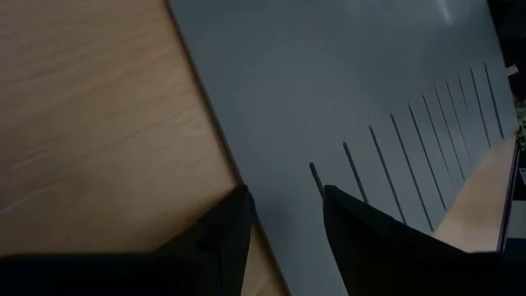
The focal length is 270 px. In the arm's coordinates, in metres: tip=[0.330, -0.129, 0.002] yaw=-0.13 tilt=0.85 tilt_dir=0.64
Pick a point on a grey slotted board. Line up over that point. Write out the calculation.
Grey slotted board: pixel (342, 87)
Where the gripper would land: (278, 197)
Offset right in the image ~ 0.043 m
Offset up in the image ~ 0.061 m
Image right, in the arm's axes = (cos(yaw), sin(yaw)) = (cos(-0.13), sin(-0.13)) = (0.992, -0.130)
Image up, in the arm's axes = (-sin(yaw), cos(yaw)) = (0.130, 0.992)
Move = offset right * image right + offset up * image up = 0.043 * (0.992, -0.130) + 0.061 * (0.130, 0.992) = (0.051, 0.055) m
Target = tip + move = (0.330, -0.129) + (0.051, 0.055) = (0.381, -0.074) m
Length of the move = sqrt(0.051**2 + 0.055**2) = 0.075 m
Already lined up (within 0.02 m)? 0.075 >= 0.02, so no
